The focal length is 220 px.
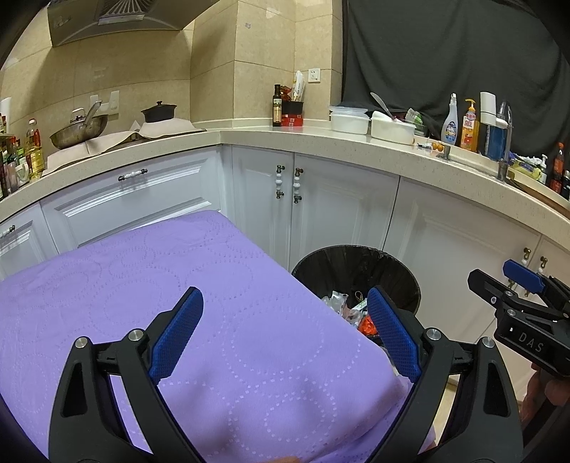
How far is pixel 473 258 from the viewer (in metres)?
0.403

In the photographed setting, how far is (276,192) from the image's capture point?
0.745 m

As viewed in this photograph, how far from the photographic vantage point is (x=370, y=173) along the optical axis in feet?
1.766

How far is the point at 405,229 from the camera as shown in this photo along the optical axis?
52.3 centimetres

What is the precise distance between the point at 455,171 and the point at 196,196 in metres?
0.931

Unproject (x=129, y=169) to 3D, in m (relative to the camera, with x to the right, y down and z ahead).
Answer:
(-0.563, -0.218, 0.616)

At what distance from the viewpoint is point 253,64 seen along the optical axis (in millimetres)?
889

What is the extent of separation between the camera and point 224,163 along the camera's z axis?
36.76 inches

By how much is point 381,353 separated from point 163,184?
0.866 metres

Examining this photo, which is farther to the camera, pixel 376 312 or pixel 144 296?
pixel 144 296

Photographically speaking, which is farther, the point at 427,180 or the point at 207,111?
the point at 207,111

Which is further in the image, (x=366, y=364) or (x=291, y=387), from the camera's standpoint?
(x=366, y=364)

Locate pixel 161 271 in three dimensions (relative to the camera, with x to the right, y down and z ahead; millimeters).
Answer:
(-205, 68, 313)

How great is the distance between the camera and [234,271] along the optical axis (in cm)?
32.6

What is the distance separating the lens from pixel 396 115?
2.808 feet

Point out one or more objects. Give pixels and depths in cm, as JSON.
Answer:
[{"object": "purple quilted tablecloth", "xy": [178, 285], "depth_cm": 29.0}]

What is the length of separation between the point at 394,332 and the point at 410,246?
53.5 centimetres

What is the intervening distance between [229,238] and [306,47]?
126.2 centimetres
